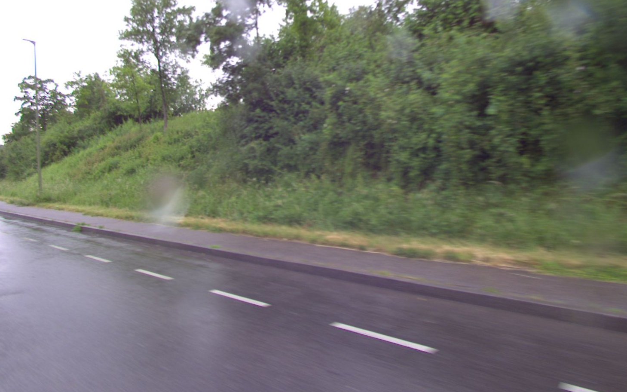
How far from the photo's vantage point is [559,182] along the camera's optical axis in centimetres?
856

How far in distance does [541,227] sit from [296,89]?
9364mm

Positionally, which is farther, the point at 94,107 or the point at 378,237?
the point at 94,107

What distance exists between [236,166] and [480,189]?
773 centimetres

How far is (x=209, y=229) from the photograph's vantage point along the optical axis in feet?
34.2

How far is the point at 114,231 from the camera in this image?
35.2 feet

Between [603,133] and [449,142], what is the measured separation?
2.73m

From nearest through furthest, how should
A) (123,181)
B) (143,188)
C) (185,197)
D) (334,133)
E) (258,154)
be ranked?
1. (334,133)
2. (258,154)
3. (185,197)
4. (143,188)
5. (123,181)

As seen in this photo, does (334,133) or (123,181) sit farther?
(123,181)

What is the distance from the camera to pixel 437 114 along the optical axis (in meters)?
9.95

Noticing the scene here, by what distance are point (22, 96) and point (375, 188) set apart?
46051 millimetres

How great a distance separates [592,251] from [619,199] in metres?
1.38

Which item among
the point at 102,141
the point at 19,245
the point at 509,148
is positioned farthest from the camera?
the point at 102,141

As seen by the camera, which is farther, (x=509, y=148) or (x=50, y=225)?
(x=50, y=225)

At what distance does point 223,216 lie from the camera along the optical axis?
39.7 ft

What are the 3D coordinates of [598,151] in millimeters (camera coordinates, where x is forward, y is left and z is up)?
(8800, -5596, 871)

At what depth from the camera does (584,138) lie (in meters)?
8.14

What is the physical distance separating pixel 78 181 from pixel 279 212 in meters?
16.8

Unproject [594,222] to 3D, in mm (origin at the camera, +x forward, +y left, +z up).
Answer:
(7038, -4384, -385)

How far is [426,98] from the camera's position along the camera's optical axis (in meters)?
10.4

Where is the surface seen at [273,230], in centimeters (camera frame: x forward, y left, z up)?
(933, 88, -72)

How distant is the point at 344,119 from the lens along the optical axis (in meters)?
12.4

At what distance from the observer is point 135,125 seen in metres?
35.2
